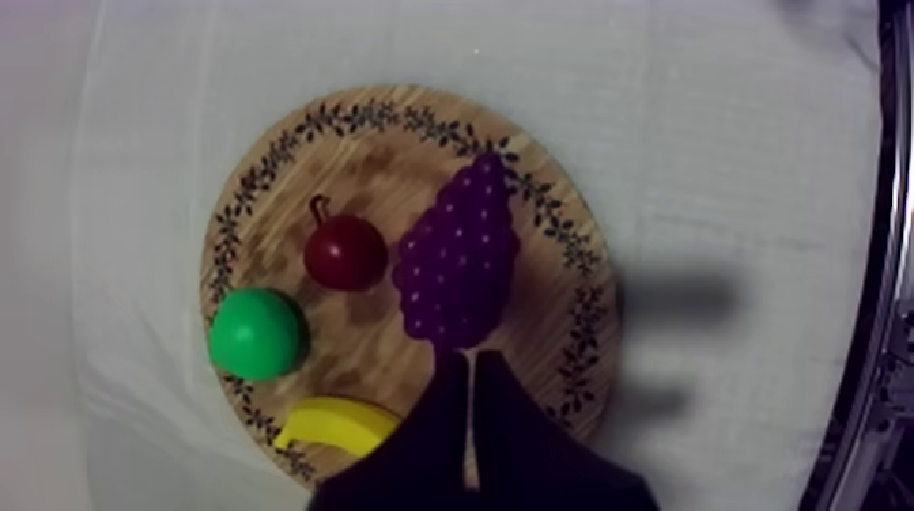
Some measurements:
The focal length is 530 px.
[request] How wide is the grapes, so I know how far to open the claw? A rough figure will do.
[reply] 4 in.
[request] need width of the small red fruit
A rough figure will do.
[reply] 2 in.
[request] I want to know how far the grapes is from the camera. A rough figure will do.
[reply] 12 in.
